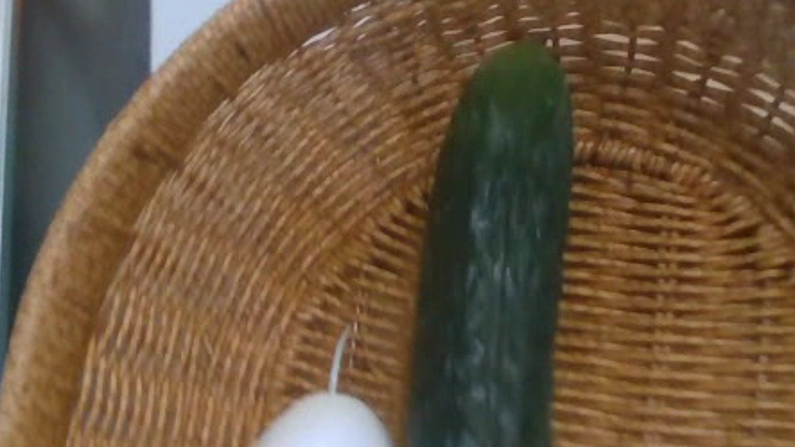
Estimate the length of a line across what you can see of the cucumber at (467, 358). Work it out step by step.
Actual span ≈ 3.5 cm
Opposite edges: (413, 354), (552, 365)
Apparent span = sqrt((552 - 413)^2 + (365 - 354)^2) = 139 px
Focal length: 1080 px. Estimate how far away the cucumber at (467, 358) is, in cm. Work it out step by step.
Depth = focal length * actual span / apparent span = 1080 * 3.5 / 139 = 27.2 cm
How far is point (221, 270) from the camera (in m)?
0.321
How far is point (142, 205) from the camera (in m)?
0.302
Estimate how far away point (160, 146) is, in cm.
29.8
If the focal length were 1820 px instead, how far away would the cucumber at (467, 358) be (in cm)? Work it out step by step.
Depth = focal length * actual span / apparent span = 1820 * 3.5 / 139 = 45.8 cm
